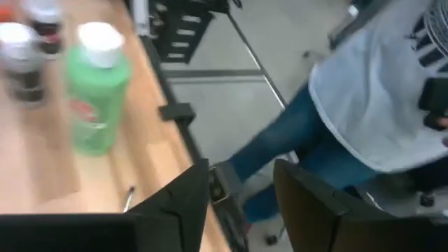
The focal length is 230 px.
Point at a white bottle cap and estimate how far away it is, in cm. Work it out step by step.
Position in the image: (101, 39)
Endpoints: (100, 22), (100, 67)
Apparent size = 67 - 22 = 45 px
Actual size: about 3.4 cm
Distance from the camera = focal length * actual size / apparent size = 230 * 3.4 / 45 = 17.4 cm
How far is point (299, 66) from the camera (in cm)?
256.4
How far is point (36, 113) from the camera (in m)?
0.271
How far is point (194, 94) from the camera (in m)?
1.598
